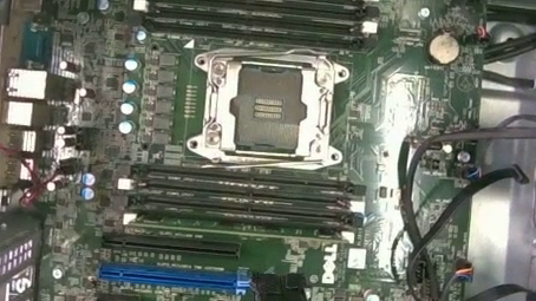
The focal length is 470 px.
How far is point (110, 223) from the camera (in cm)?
30.8
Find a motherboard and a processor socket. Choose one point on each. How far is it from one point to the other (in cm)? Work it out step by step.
Motherboard: at (220, 118), depth ≈ 30.5 cm
Processor socket: at (267, 112), depth ≈ 30.9 cm
Difference in the image plane ≈ 3.1 cm
Depth difference = 30.9 - 30.5 = 0.4 cm
Straight-line distance = sqrt(difference in the image plane^2 + depth difference^2) = sqrt(3.1^2 + 0.4^2) = 3.1 cm
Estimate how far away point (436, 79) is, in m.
0.314
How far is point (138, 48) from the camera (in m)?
0.310
